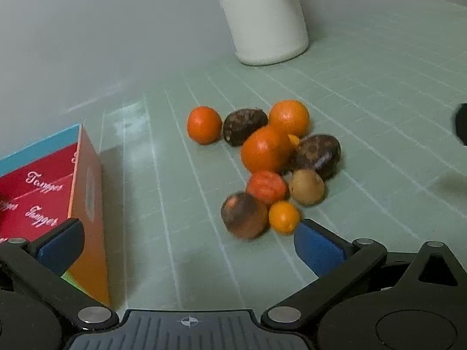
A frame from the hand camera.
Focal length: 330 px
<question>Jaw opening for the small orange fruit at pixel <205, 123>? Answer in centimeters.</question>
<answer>3.6 cm</answer>
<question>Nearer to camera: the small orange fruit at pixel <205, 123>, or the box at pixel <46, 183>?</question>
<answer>the small orange fruit</answer>
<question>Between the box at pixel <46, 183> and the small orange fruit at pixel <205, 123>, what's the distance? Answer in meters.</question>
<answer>0.218 m</answer>
